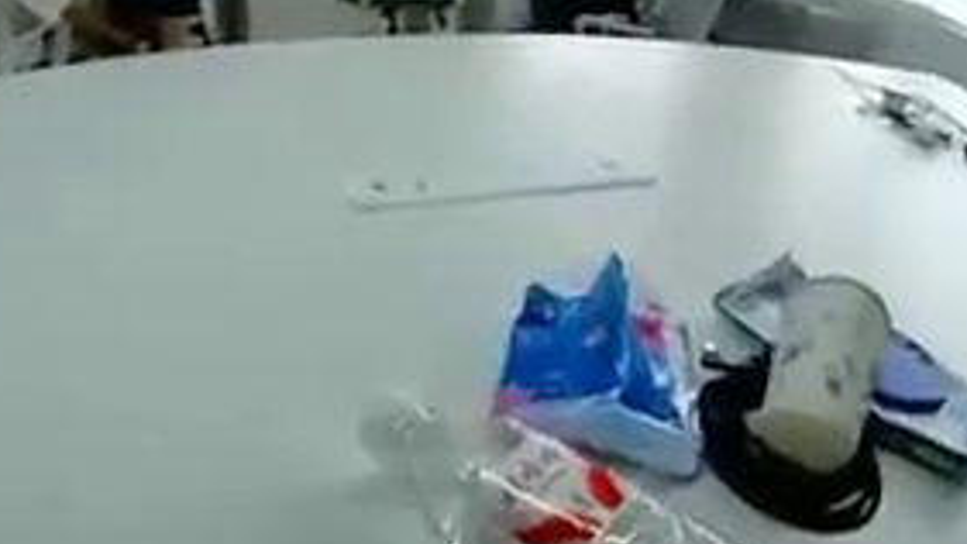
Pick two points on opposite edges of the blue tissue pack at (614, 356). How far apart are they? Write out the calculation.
True size ≈ 11.2 cm
Endpoints: (513, 322), (695, 383)
Size in pixels = √((695 - 513)² + (383 - 322)²) = 192 px
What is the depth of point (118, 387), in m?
0.368
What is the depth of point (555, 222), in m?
0.559
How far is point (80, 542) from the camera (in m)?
0.282
